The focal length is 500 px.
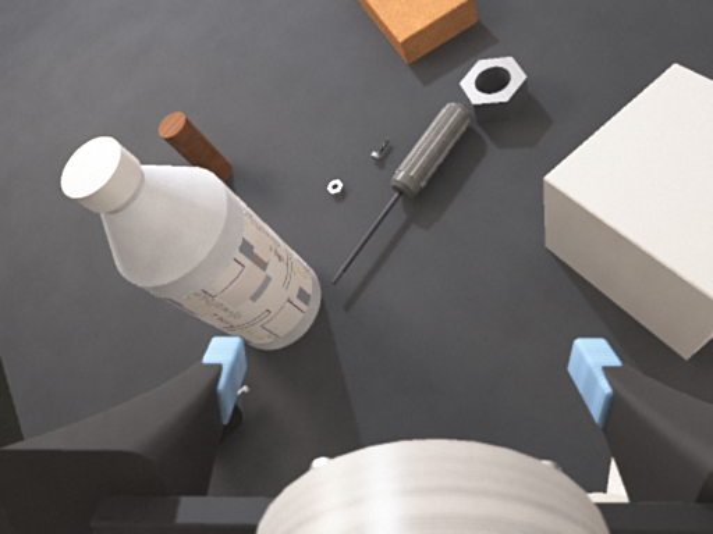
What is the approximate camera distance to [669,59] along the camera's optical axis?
0.326 m

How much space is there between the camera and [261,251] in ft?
0.889

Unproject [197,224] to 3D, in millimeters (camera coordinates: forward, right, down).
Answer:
(233, -74, -20)

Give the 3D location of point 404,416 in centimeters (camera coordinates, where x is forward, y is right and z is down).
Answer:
(28.9, 2.8, 8.6)

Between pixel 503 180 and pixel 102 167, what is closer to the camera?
pixel 102 167

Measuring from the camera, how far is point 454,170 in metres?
0.346

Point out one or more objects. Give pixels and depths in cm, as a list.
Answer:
- cylinder [194,145]: 38.0 cm
- nut [334,185]: 37.4 cm
- bolt [378,155]: 36.7 cm
- screwdriver [421,164]: 33.3 cm
- bottle [195,245]: 23.3 cm
- box [645,209]: 21.6 cm

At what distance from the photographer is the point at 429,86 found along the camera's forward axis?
0.385 m

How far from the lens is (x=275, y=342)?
32.6cm

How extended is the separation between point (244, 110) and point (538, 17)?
0.825ft

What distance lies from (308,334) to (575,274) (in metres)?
0.169

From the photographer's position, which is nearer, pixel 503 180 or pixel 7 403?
pixel 503 180

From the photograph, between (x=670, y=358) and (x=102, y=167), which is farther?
(x=670, y=358)

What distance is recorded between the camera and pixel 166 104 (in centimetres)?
49.0

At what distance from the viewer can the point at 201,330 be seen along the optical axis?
1.194 ft

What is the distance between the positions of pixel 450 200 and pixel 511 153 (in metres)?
0.052

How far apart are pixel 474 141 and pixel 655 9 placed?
0.152 meters

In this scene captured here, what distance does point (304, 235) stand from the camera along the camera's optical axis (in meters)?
0.367
